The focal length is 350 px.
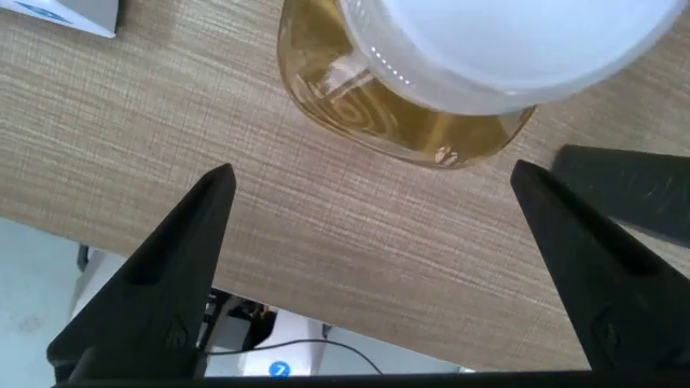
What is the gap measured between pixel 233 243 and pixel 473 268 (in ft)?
0.465

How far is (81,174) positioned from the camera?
19.6 centimetres

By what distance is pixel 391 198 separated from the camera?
0.200 metres

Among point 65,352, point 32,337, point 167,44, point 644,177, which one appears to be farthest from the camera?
point 32,337

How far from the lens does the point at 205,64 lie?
188 mm

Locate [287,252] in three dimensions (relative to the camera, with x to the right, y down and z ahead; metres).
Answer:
(-0.032, 0.035, 0.205)

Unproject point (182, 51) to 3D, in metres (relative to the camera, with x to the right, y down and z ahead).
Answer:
(-0.086, -0.076, 0.187)

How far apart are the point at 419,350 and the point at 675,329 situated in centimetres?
17.1

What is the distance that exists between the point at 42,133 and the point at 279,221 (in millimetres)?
139

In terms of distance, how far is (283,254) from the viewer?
20.5 centimetres

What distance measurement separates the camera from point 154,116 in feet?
0.630

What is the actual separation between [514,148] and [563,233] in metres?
0.116

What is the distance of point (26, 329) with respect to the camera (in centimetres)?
106.9

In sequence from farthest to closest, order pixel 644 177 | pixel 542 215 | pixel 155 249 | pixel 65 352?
1. pixel 644 177
2. pixel 542 215
3. pixel 155 249
4. pixel 65 352

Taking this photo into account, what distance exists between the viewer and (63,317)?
1.065 meters

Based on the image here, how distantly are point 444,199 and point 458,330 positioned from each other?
82 millimetres

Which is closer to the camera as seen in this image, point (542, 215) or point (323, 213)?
point (542, 215)

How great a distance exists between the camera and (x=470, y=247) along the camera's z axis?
0.673 feet

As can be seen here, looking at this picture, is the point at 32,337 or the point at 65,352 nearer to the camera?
the point at 65,352

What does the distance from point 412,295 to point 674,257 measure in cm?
16.3

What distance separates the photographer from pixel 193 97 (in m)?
0.191

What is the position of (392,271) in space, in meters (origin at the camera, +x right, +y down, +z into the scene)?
(0.029, 0.046, 0.207)

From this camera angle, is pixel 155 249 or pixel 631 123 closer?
pixel 155 249
